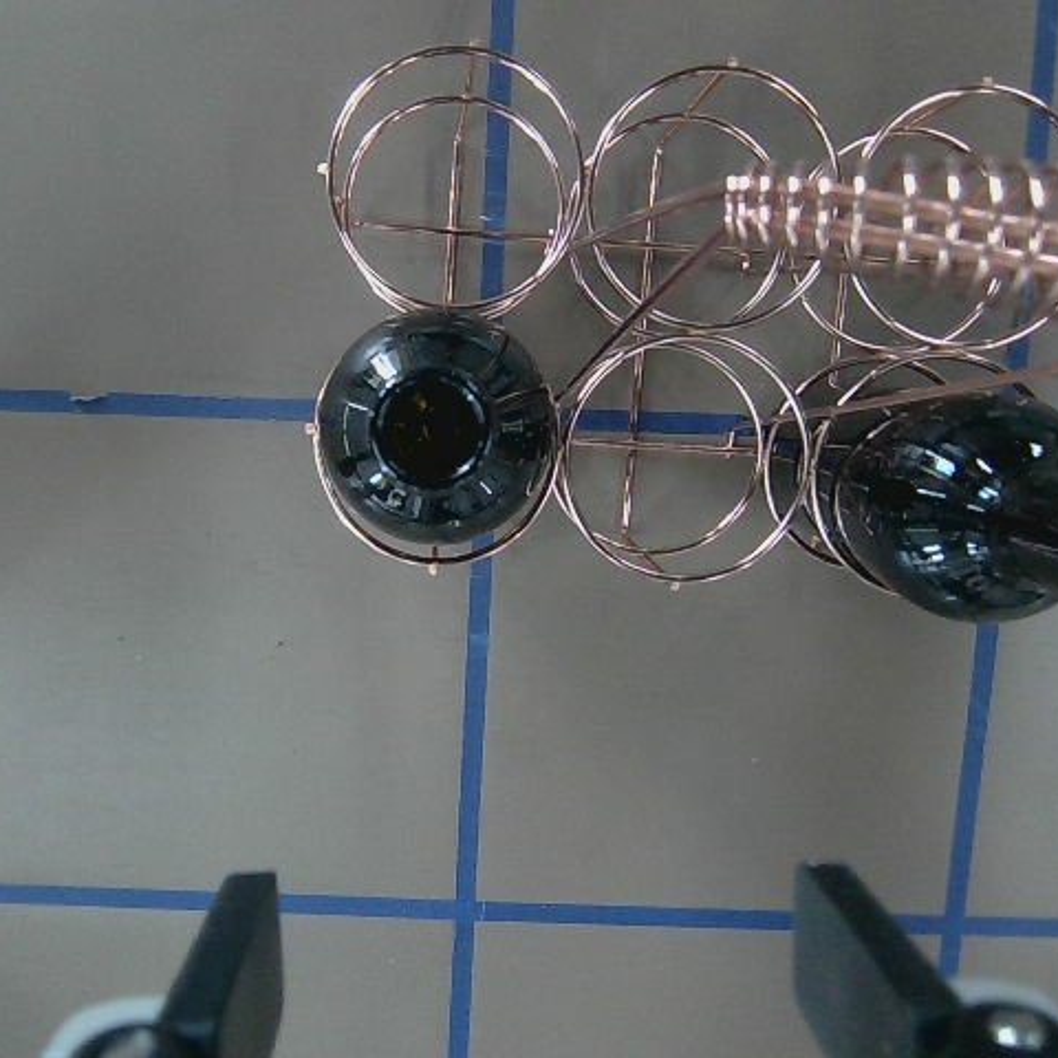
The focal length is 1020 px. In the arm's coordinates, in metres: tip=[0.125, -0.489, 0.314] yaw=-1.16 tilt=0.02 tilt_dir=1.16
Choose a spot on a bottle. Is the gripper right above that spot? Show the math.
Bottle: pixel (973, 501)
Going straight down, the gripper lands at: (492, 599)
Offset right in the image ≈ 0.134 m
Offset up in the image ≈ 0.054 m
Image right, in the arm's axes = (cos(yaw), sin(yaw)) = (cos(-1.16), sin(-1.16)) = (0.399, -0.917)
Image up, in the arm's axes = (-sin(yaw), cos(yaw)) = (0.917, 0.399)
Move = offset right × image right + offset up × image up = 0.134 × (0.399, -0.917) + 0.054 × (0.917, 0.399) = (0.103, -0.101) m
Target = tip + move = (0.125, -0.489) + (0.103, -0.101) = (0.228, -0.590) m
Length of the move = √(0.103² + (-0.101)²) = 0.144 m
Lined up (within 0.02 m)? 0.144 ≥ 0.02, so no
